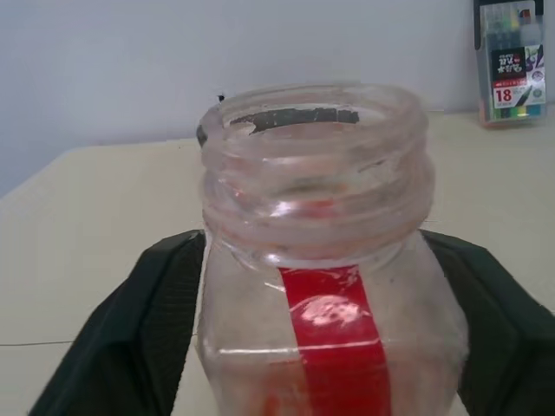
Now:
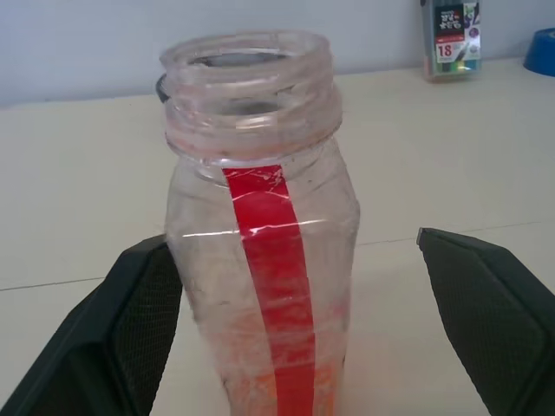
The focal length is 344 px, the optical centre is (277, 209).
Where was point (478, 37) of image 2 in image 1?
[542, 81]
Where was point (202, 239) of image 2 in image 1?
moved
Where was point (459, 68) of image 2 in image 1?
[520, 114]
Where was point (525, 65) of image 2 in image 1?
out of view
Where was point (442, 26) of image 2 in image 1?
[500, 70]
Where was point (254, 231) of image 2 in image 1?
moved
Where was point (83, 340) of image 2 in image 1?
on the gripper
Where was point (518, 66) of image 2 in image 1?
out of view
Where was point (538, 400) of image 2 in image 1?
on the gripper
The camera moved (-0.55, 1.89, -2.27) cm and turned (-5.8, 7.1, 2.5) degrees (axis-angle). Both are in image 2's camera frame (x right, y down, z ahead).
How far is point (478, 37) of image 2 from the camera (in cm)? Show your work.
Match in image 1: (542, 81)
Lens distortion: small
Without the rotation = (542, 81) rotated by (5.8, -7.1, -2.5) degrees = (483, 42)
Disparity in x = 483 - 478 = 5 px, too small to triangulate
Depth by eye ≈ 47.0 cm
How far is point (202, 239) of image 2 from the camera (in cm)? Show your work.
Match in image 1: it moved, so can't triangulate
Depth by eye ≈ 8.0 cm
